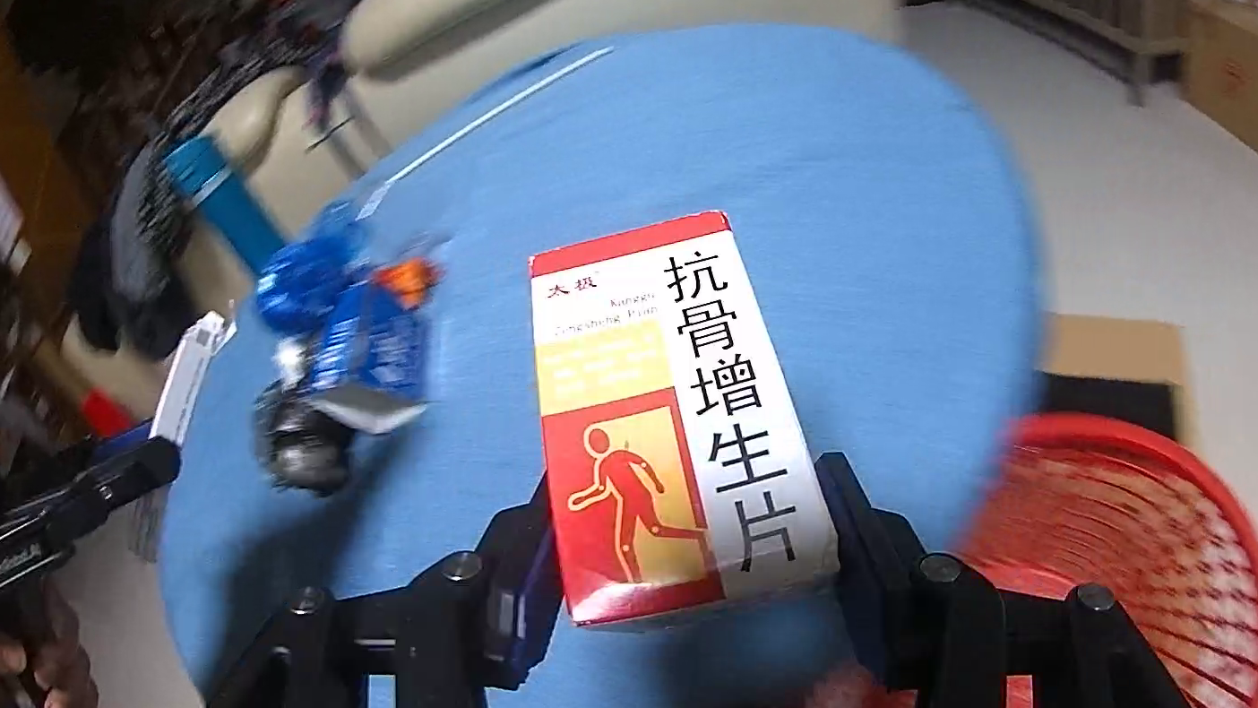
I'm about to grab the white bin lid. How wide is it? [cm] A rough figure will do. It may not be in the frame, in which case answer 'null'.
null
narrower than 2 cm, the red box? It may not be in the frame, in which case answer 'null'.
no
